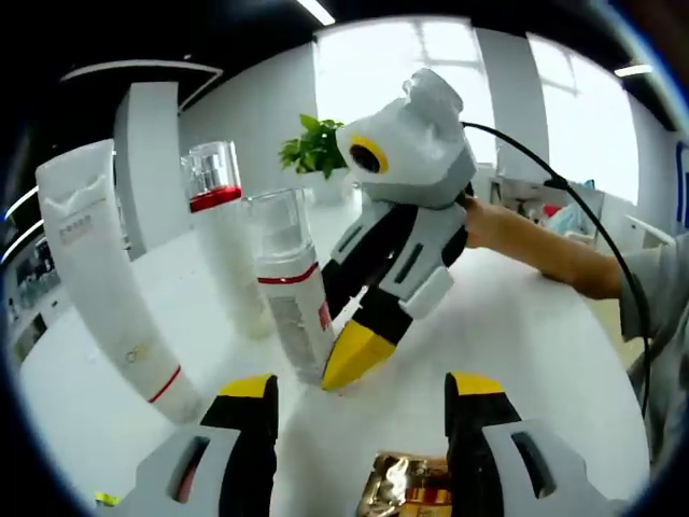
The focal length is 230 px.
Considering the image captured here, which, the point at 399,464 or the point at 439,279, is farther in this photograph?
the point at 439,279

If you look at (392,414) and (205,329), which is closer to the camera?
(392,414)

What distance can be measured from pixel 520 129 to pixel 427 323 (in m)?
2.362

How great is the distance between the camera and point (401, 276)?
13.0cm

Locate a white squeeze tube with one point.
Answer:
[114, 285]

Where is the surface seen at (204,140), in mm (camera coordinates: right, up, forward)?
(-2099, 1817, 2247)

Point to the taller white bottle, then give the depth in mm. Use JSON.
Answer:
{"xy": [229, 242], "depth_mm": 154}

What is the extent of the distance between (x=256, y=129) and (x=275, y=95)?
45.5 cm

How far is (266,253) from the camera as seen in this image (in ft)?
0.350

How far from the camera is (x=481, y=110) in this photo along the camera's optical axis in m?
1.489

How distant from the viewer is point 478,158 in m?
1.745

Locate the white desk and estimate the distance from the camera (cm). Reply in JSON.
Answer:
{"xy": [539, 355], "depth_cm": 12.3}

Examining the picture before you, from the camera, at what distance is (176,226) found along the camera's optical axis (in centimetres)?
190.9

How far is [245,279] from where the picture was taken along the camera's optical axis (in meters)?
0.171

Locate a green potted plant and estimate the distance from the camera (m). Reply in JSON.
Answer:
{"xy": [314, 144], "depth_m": 0.735}

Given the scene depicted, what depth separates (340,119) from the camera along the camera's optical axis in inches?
74.39

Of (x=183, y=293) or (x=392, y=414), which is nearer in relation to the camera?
(x=392, y=414)

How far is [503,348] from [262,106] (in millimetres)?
2839

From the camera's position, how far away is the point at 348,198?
2.782 ft

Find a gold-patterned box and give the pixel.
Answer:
[415,486]

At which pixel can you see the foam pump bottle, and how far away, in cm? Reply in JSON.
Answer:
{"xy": [295, 291], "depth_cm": 11.2}

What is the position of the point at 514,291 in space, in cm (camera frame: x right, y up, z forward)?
(17.2, -2.1, 20.5)

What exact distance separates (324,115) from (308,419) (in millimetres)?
2425
